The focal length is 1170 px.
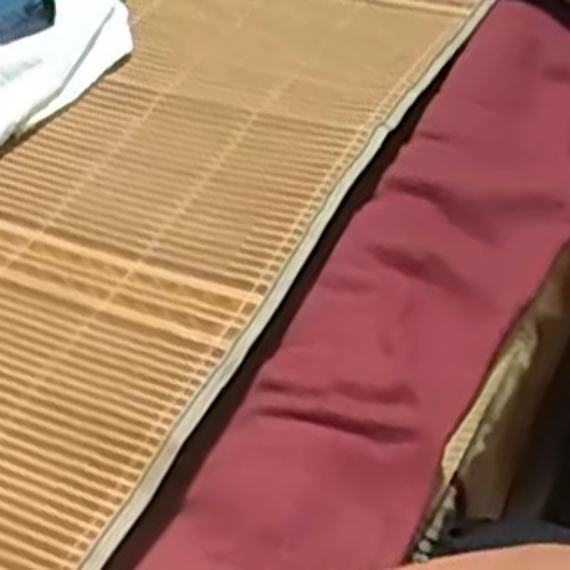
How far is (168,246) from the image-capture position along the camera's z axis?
2.096 ft

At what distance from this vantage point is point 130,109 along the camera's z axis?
0.73 meters

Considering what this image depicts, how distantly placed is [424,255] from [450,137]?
0.315 feet

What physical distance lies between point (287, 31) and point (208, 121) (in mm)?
125

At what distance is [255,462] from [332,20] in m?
0.36

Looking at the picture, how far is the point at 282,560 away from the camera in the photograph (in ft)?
1.79

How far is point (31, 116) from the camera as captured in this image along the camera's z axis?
71.8 centimetres

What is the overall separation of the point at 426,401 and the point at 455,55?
26.4 cm

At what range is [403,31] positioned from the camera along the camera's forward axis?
767 millimetres

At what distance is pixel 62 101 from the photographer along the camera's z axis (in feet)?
2.43

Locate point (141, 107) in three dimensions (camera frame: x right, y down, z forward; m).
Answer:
(-0.091, -0.113, 0.735)

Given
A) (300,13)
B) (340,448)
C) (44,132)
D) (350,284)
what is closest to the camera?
(340,448)

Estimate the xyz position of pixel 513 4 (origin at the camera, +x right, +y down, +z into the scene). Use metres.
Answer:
(0.153, -0.188, 0.776)

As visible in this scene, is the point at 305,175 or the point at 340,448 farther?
the point at 305,175

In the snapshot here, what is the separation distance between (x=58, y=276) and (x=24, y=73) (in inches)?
6.68

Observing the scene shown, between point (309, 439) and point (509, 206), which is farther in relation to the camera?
point (509, 206)

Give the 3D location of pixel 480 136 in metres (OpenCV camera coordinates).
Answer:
(0.118, -0.090, 0.702)

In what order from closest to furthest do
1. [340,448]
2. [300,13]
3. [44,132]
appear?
[340,448], [44,132], [300,13]

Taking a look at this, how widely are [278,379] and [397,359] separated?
60mm

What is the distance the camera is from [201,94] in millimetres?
737

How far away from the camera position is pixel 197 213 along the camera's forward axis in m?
0.65

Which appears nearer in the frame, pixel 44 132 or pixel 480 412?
pixel 480 412

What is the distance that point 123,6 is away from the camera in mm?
799
